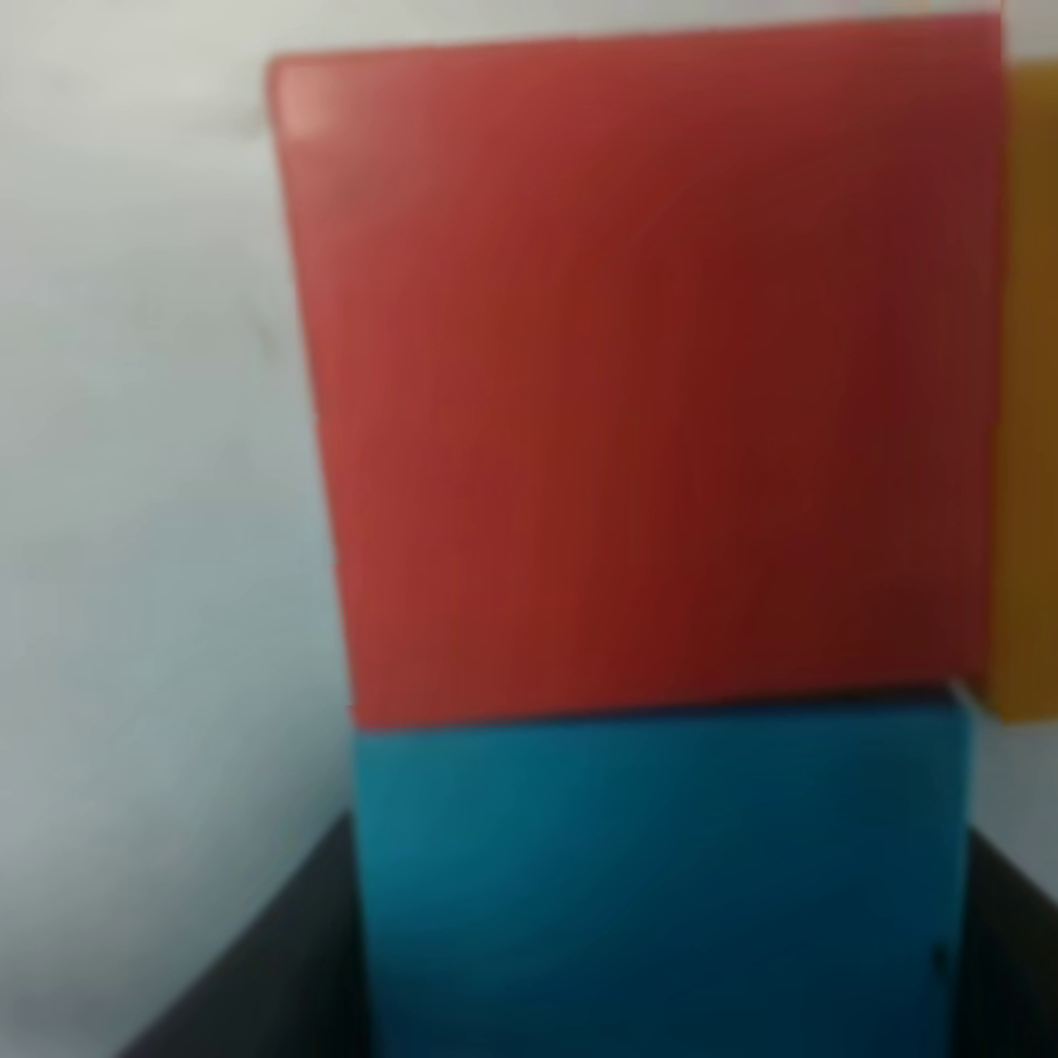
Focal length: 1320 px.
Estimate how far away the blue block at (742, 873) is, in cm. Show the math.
Actual size ≈ 4.3 cm
Edges: (358, 873), (964, 873)
Size in the image = 964 - 358 = 606 px
Depth = focal length * actual size / size in the image = 1320 * 4.3 / 606 = 9.4 cm
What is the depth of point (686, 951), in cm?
9.5
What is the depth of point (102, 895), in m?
0.101
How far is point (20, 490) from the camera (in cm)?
11.2
